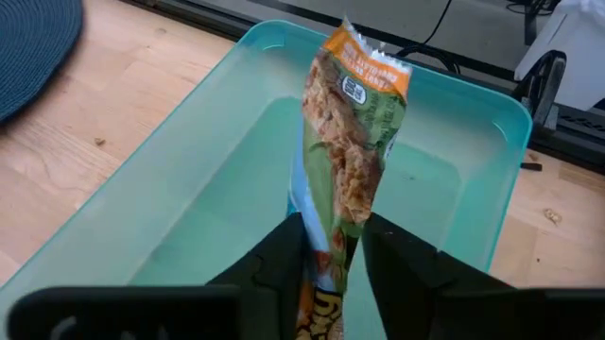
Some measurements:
> From what the wrist cam shows, up or down to be dead-on the wrapper?
Up.
> Do you know how far the fingertips are from the teal tray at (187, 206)?
Around 15.0 cm.
> How far left or right should I steer the arm to line up with the wrapper?
Right: 0.5 cm.
> Camera-to-wrapper range?
Around 9.0 cm.
